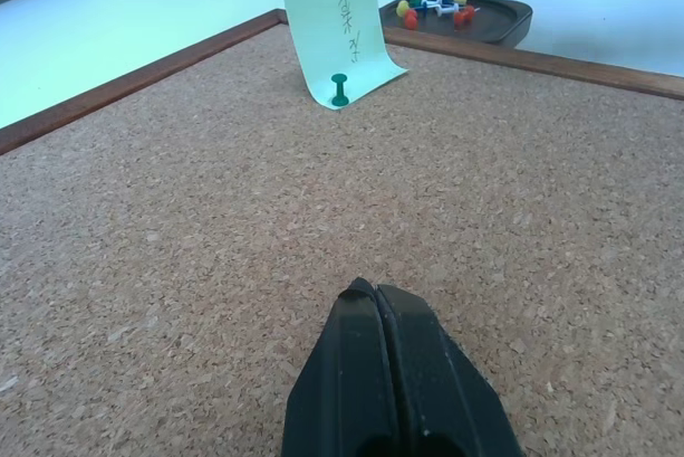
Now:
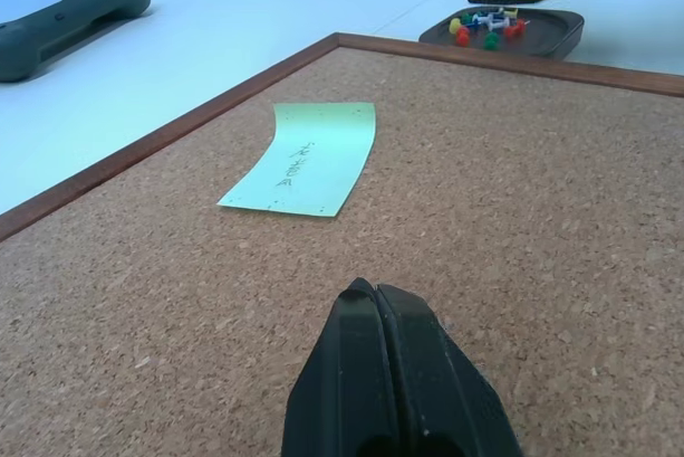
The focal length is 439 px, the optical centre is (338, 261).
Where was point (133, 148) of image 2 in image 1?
[30, 122]
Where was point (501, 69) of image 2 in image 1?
[450, 54]
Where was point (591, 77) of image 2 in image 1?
[541, 66]
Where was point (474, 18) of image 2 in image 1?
[423, 2]
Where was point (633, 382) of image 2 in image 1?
[592, 399]
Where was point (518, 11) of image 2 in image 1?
out of view
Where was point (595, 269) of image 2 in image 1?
[548, 269]
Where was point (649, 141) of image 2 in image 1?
[600, 133]
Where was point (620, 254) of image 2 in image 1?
[575, 251]
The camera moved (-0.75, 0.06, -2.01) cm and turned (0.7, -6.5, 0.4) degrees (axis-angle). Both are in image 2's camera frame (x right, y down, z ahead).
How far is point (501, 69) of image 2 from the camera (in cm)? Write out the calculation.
In image 1: (450, 54)
Lens distortion: small
Without the rotation = (450, 54) rotated by (-0.7, 6.5, -0.4) degrees = (503, 52)
Shift in y = 52 - 69 = -17 px
Pixels from centre = 52 - 261 = -209 px
Depth = (focal length · move down - pixels from centre · move ahead) / shift = (439 · 0.06 - (-209) · (-2.01)) / (-17) = (26.34 - 420.09) / (-17) = -393.75 / (-17) = 23.2 cm
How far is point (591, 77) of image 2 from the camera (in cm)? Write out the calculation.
In image 1: (541, 66)
Lens distortion: small
Without the rotation = (541, 66) rotated by (-0.7, 6.5, -0.4) degrees = (602, 59)
Shift in y = 59 - 77 = -18 px
Pixels from centre = 59 - 261 = -202 px
Depth = (focal length · move down - pixels from centre · move ahead) / shift = (439 · 0.06 - (-202) · (-2.01)) / (-18) = (26.34 - 406.02) / (-18) = -379.68 / (-18) = 21.1 cm
